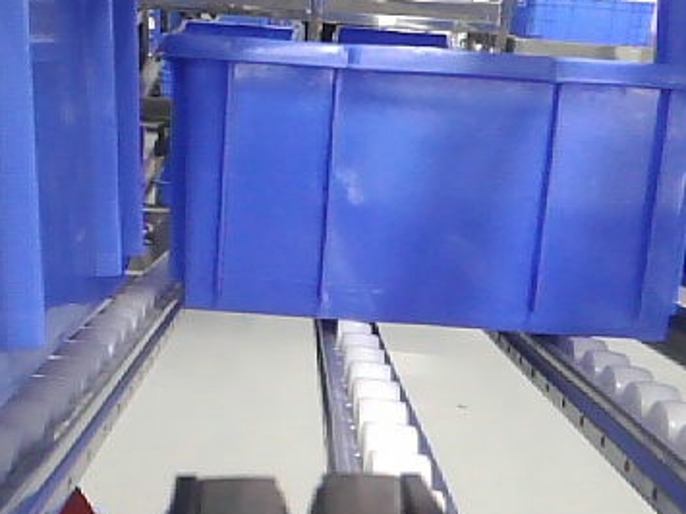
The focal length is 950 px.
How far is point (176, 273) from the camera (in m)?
0.614
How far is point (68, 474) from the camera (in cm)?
40.9
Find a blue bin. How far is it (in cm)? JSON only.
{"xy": [443, 186], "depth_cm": 60.8}
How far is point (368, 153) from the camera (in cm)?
60.8
